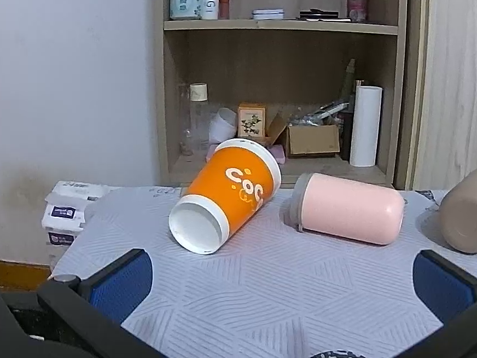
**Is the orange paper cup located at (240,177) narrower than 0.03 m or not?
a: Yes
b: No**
b: No

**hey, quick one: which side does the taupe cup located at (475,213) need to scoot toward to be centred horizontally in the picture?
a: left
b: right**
a: left

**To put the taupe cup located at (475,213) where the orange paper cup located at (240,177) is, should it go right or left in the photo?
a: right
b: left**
b: left

